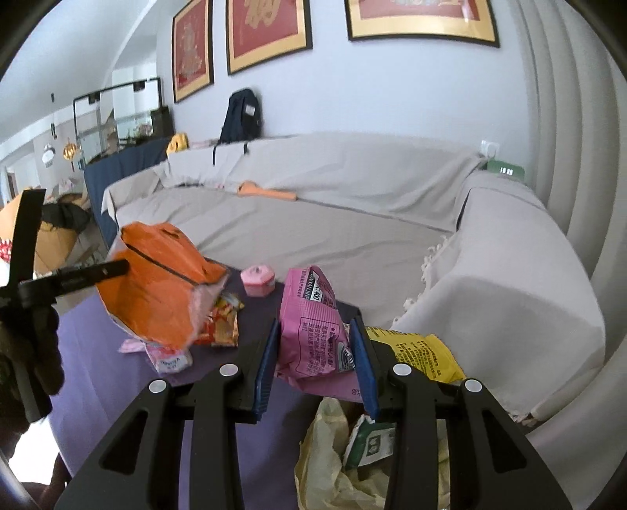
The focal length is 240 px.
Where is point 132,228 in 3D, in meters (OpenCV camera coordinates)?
(-0.211, -0.040, 0.221)

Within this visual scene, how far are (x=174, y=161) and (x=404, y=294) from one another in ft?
6.770

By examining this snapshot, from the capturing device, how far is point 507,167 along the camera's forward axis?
60.4 centimetres

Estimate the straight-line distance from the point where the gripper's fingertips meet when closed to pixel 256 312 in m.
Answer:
0.309

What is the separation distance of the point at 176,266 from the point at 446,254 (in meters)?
0.608

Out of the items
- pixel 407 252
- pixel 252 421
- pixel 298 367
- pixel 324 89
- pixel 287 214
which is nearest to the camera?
pixel 252 421

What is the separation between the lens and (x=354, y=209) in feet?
3.017

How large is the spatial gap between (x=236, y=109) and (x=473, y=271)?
1535 mm

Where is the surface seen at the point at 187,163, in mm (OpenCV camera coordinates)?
(-986, -771, 1578)

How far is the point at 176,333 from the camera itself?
0.652 ft

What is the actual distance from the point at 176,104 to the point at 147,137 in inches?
17.65

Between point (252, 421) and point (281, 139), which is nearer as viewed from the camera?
point (252, 421)

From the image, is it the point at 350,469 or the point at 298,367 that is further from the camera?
the point at 350,469

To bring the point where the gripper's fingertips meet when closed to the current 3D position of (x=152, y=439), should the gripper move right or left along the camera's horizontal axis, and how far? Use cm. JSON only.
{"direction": "left", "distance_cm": 4.4}

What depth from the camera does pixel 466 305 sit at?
250 millimetres

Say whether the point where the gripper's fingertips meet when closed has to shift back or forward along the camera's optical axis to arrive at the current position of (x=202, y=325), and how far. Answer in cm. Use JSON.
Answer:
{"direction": "forward", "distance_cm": 7.4}

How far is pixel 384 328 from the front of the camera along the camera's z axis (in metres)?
0.427

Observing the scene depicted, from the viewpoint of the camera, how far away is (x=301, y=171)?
1.040 metres

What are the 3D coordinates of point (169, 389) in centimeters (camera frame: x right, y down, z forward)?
(-4.8, 4.2, 6.2)

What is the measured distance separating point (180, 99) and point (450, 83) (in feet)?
7.156

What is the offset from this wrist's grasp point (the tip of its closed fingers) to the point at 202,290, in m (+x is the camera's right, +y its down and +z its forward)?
(-0.103, -0.012, 0.075)

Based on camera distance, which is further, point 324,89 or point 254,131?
point 254,131

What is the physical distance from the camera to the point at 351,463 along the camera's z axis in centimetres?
20.1

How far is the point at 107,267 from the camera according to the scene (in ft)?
0.611

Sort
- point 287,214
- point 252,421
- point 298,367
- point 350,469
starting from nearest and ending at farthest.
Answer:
point 252,421 → point 298,367 → point 350,469 → point 287,214

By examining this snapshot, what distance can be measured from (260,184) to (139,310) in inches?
43.90

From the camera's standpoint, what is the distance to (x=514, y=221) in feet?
1.098
